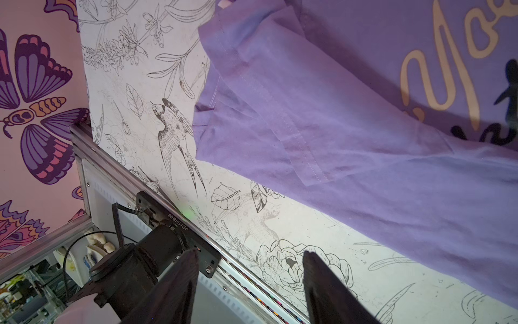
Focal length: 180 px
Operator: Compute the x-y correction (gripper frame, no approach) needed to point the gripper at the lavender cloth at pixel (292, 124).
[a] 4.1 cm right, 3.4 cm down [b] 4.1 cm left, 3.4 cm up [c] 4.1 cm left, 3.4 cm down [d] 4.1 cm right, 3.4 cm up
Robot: [d]
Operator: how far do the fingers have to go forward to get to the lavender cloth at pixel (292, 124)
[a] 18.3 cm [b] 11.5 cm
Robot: [b]
